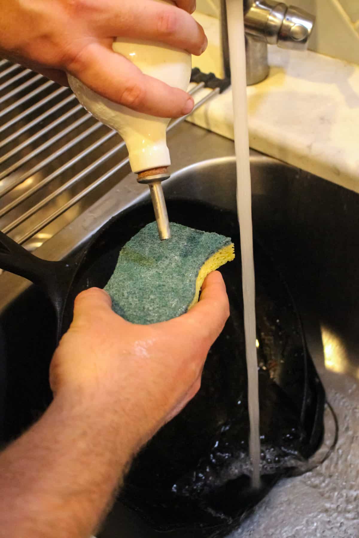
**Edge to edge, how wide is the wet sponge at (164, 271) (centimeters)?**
7.0 cm.

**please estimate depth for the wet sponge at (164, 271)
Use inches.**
15.7 in.

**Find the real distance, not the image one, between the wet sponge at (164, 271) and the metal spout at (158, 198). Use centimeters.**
5.7 cm.

